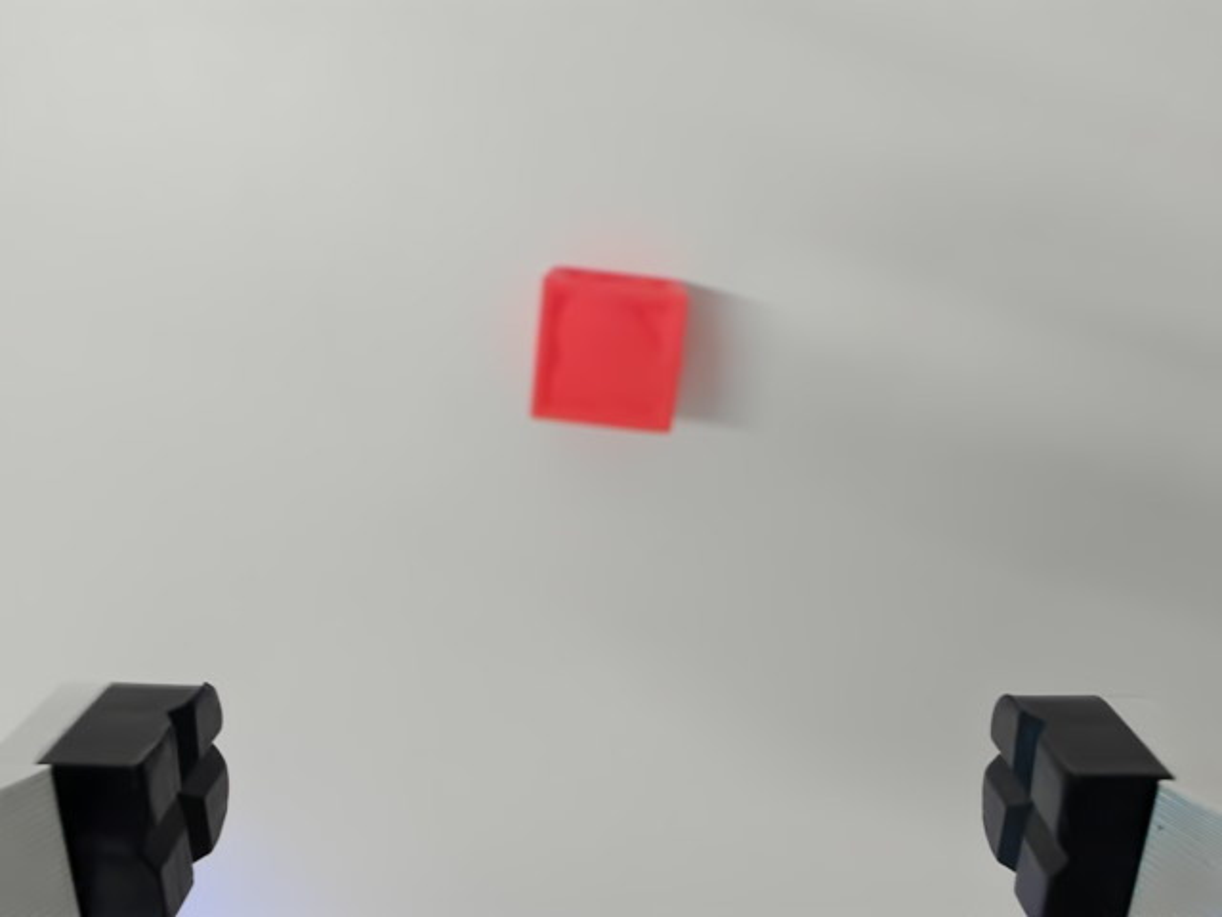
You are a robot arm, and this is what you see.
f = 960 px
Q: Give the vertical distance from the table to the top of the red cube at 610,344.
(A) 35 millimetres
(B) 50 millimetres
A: (B) 50 millimetres
